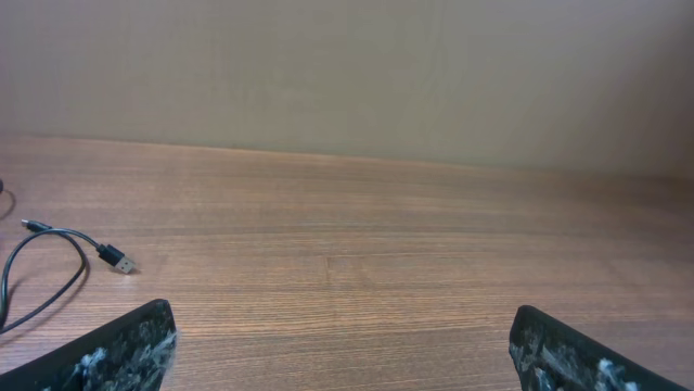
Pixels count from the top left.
<question>How much is the distance from the pale wall at (347, 66) to pixel (155, 352) in centimeters? No need to be exact. Just the number.</question>
<answer>55</answer>
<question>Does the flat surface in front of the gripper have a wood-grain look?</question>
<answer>Yes, it has a brown wood-grain look.</answer>
<question>Between pixel (155, 352) and pixel (473, 144), which is at greater depth?</question>
<answer>pixel (473, 144)</answer>
<question>Report the depth value at the pale wall at (347, 66). Report lengths in centimeters. No need to be exact. Just the number.</question>
<answer>57</answer>
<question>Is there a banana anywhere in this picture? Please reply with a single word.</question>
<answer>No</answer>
<question>Tell me by how much pixel (563, 133) is farther from the camera than pixel (592, 211). Report lengths in centimeters. No need to be exact. Just the number.</question>
<answer>11</answer>
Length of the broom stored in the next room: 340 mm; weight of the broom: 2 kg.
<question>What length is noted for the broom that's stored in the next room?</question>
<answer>340 mm</answer>
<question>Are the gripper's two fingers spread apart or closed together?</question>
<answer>They are spread wide apart.</answer>
